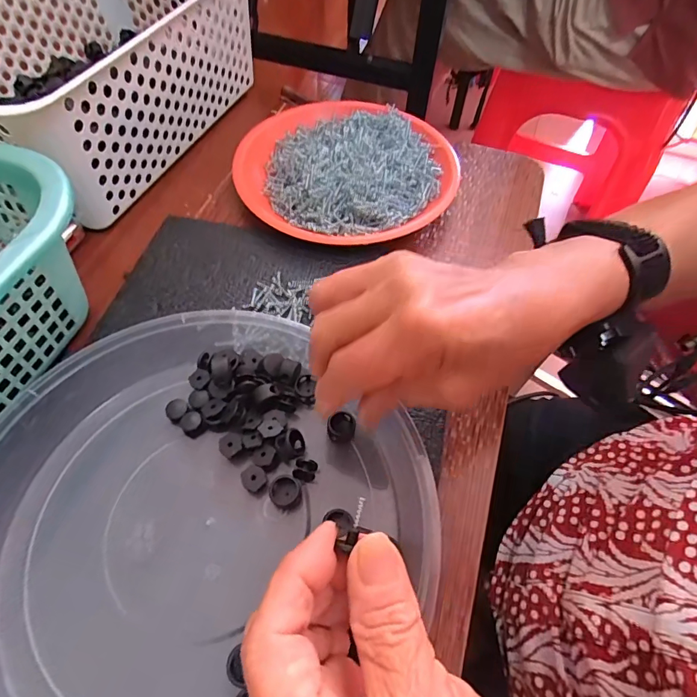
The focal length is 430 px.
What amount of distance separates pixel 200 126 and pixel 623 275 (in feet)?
1.29

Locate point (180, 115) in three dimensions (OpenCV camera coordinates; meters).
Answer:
(-0.150, -0.208, 0.385)

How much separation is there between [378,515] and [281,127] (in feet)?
1.17

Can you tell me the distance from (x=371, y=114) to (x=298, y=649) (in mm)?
429

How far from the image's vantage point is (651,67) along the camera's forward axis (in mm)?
608

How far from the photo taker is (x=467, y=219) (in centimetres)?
38.1

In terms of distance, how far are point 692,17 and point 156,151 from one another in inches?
27.24

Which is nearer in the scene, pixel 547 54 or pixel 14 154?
pixel 14 154

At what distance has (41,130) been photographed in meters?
0.28

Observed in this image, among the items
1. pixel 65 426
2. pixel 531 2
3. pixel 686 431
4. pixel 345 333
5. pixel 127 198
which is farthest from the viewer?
pixel 531 2

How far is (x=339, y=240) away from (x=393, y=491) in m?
0.19

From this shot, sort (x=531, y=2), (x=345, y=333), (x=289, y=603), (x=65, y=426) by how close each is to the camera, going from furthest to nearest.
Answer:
(x=531, y=2) → (x=65, y=426) → (x=345, y=333) → (x=289, y=603)

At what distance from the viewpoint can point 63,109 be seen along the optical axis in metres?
0.28

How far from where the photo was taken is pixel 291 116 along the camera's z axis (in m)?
0.42

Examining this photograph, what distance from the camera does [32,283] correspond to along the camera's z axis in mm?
241

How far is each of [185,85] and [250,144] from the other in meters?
0.07

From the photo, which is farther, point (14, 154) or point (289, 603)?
point (14, 154)

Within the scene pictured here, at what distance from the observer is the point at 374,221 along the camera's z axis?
13.90 inches

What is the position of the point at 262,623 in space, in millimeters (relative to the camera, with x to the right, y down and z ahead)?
(-26, 84, 132)

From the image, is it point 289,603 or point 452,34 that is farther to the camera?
point 452,34

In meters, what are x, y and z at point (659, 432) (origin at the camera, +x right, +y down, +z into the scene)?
(0.236, 0.064, 0.327)

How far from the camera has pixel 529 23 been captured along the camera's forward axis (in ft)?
2.03

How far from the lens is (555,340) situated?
0.20 metres
